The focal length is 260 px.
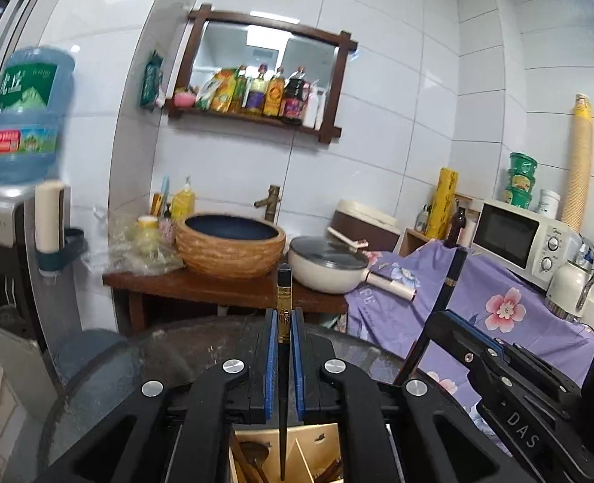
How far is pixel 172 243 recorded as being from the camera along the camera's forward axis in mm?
846

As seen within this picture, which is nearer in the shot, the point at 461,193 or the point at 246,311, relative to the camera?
the point at 246,311

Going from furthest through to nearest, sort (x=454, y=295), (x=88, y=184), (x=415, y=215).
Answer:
(x=415, y=215) > (x=454, y=295) > (x=88, y=184)

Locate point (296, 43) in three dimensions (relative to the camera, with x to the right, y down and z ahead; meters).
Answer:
(0.007, -0.904, 0.954)

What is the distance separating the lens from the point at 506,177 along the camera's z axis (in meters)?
0.926

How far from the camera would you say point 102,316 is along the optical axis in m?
0.737

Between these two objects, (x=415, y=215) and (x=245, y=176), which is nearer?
(x=245, y=176)

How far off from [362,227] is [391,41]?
3.317 feet

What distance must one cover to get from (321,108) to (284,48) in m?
0.339

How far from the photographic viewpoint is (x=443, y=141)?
4.052 ft

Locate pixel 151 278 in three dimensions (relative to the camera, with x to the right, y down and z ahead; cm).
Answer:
(-44.2, 11.0, 71.0)

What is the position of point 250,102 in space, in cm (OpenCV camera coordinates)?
(-17.8, -55.3, 92.9)

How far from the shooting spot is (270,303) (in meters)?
0.766

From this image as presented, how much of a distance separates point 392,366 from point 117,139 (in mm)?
982

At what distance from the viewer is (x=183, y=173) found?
1038mm

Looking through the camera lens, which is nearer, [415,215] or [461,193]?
[461,193]

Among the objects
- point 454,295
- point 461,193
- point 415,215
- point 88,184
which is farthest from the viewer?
point 415,215

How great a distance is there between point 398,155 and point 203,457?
4.508ft

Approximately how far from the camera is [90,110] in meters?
0.539

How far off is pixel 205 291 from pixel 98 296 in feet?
1.400

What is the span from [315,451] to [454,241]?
1.077 m

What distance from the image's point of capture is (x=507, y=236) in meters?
0.809

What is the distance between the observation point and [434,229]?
1.170m
